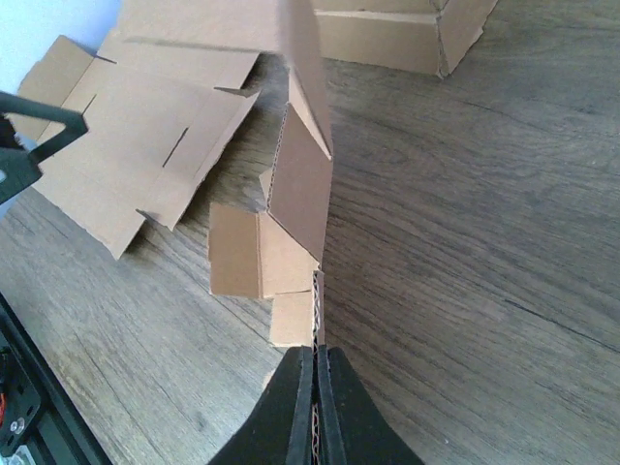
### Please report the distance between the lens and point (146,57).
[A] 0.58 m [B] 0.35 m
A

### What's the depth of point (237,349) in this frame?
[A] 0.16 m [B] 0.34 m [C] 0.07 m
B

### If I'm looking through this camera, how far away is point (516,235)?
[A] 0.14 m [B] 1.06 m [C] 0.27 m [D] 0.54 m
C

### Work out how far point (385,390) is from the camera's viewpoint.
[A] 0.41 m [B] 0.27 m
B

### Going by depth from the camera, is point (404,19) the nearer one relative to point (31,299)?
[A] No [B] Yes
B

